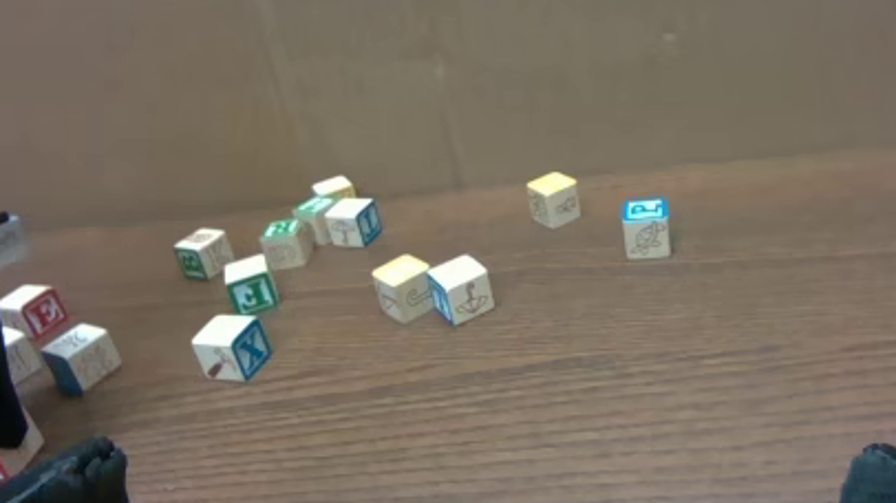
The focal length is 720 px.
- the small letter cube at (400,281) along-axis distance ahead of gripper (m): 0.332
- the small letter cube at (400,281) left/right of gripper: left
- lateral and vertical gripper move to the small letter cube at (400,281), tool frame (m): 0.069 to the left, then 0.160 down
